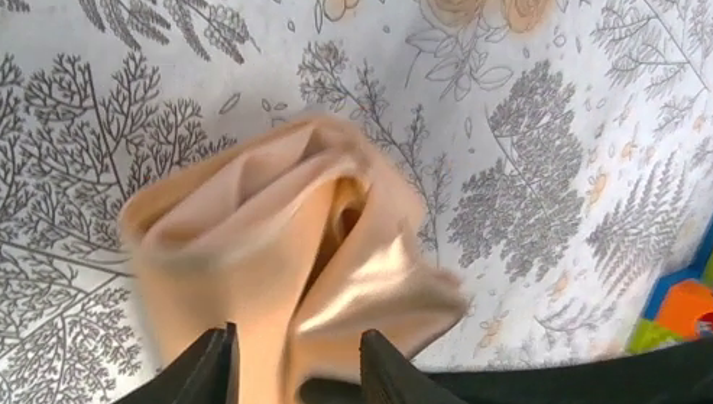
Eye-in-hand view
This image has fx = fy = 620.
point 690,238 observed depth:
49.2 cm.
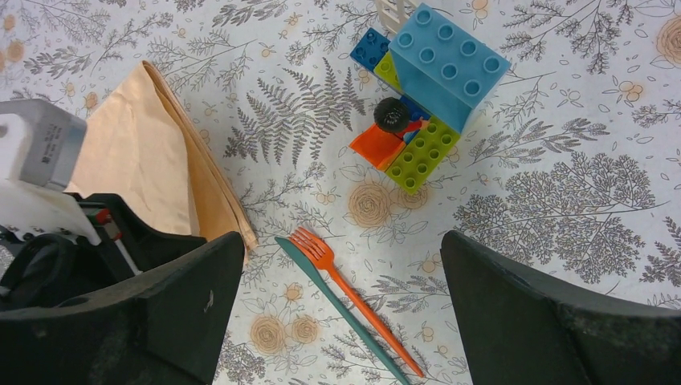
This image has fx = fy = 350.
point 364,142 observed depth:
29.4 cm.
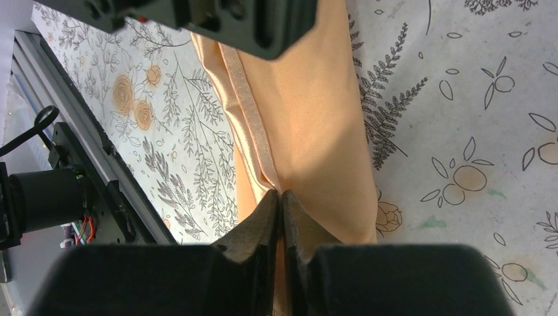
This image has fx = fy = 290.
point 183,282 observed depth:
3.1 cm.
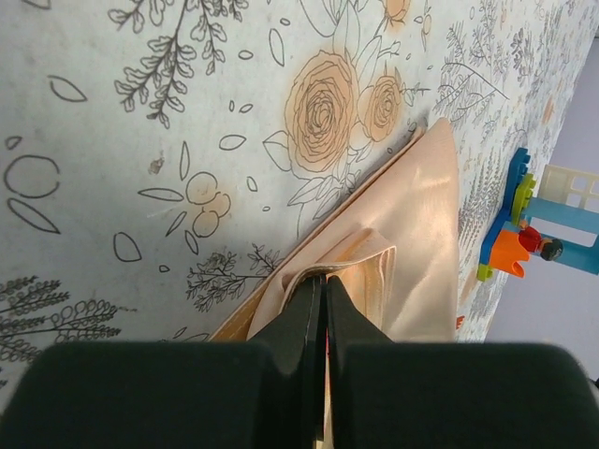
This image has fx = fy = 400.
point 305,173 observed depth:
13.4 cm.
